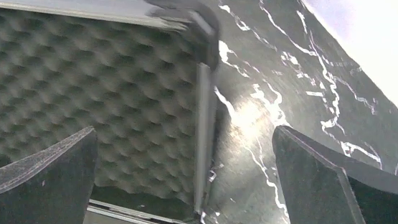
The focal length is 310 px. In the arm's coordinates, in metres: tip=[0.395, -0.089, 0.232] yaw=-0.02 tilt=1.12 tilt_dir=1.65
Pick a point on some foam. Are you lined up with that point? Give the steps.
Foam: at (43, 82)
Where the gripper would land if it went straight down: (209, 143)
Gap right in the image ~ -0.138 m
Gap up in the image ~ 0.053 m
Image right, in the arm's axes = (cos(yaw), sin(yaw)) = (cos(-0.02), sin(-0.02)) = (1.000, -0.020)
Image up, in the arm's axes = (-sin(yaw), cos(yaw)) = (0.020, 1.000)
Move = gap right * image right + gap up * image up = -0.138 * (1.000, -0.020) + 0.053 * (0.020, 1.000) = (-0.137, 0.056) m
New position = tip + move = (0.395, -0.089) + (-0.137, 0.056) = (0.258, -0.033) m
Distance to move = sqrt((-0.137)**2 + 0.056**2) = 0.148 m
Lined up (within 0.02 m)? 0.148 >= 0.02, so no
